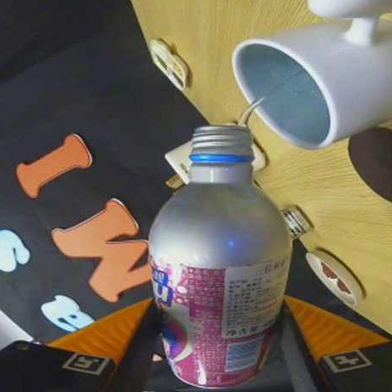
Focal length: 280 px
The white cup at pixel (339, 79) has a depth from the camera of 9.8 cm.
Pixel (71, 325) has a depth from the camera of 96.5 cm.
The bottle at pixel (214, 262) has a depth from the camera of 9.9 cm.
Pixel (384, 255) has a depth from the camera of 31.3 cm.
